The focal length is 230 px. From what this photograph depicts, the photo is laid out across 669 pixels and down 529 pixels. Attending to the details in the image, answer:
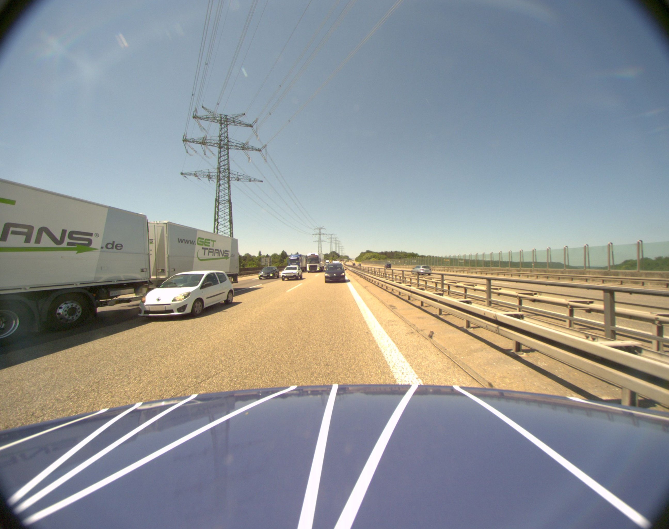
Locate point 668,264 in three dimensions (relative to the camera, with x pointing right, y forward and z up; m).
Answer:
(24.36, 17.20, 0.19)

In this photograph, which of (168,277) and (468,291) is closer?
(468,291)

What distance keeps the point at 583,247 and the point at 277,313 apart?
3034 centimetres

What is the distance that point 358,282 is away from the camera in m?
20.1

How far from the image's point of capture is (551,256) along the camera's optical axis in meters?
26.9

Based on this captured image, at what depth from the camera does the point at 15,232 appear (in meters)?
5.30

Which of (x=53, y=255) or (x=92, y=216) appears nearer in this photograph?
(x=53, y=255)

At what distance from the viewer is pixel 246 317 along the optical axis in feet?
25.7

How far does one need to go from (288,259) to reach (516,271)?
39.1 m

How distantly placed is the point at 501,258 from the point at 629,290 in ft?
61.8

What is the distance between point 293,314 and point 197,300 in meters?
3.12

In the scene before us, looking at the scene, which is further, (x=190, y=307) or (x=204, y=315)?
(x=204, y=315)

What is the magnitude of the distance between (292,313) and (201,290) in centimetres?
314

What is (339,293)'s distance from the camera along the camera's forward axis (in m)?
13.3

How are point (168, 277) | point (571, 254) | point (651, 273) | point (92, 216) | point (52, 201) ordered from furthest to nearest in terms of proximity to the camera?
point (571, 254)
point (651, 273)
point (168, 277)
point (92, 216)
point (52, 201)

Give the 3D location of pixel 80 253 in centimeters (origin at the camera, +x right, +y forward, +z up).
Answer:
(-722, 663, 39)

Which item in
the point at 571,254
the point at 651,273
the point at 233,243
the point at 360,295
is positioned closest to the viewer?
the point at 360,295

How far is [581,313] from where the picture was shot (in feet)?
15.8

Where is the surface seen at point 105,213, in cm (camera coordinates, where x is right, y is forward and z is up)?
(-722, 736, 167)

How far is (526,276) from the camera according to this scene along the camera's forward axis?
98.4 feet

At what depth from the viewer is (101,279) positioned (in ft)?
23.4

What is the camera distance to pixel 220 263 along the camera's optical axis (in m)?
14.4

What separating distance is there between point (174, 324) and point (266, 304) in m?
3.68
